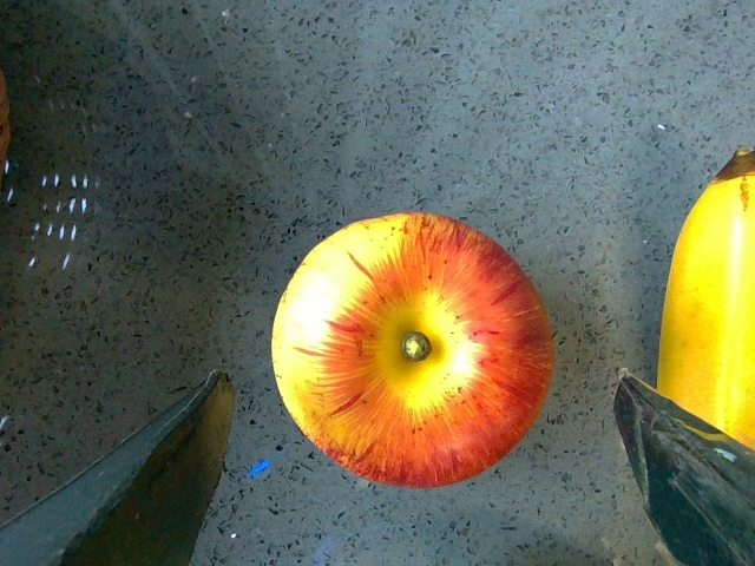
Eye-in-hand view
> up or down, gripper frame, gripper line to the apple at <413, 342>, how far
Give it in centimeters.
0.4 centimeters up
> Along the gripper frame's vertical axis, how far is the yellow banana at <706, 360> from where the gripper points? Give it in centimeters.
2.6 centimeters down
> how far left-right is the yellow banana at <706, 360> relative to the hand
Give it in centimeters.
9.8 centimeters to the right
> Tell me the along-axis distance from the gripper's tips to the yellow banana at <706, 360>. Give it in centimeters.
4.2 centimeters
